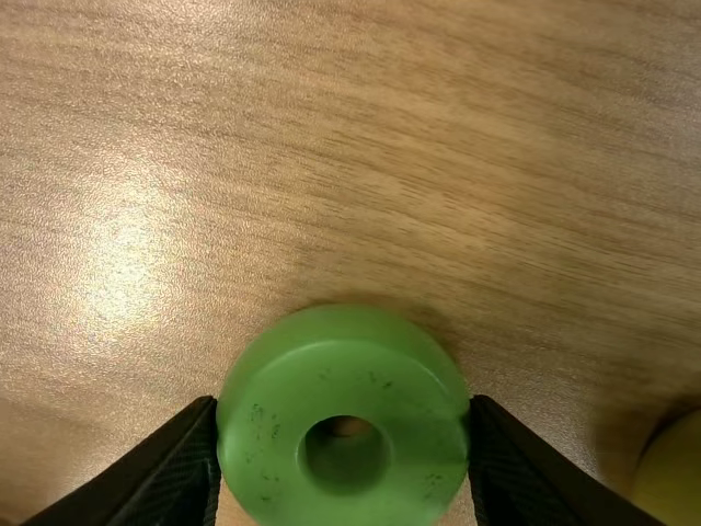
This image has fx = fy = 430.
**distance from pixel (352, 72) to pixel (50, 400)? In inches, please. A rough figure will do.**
roughly 4 inches

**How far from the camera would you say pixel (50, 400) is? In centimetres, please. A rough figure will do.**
I'd estimate 10 centimetres.

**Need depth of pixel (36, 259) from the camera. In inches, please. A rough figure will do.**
Close to 4 inches.

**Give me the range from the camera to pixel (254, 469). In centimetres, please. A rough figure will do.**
Roughly 8 centimetres from the viewpoint.

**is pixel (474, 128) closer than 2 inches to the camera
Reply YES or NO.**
NO

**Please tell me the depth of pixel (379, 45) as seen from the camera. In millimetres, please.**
Looks like 83 millimetres.

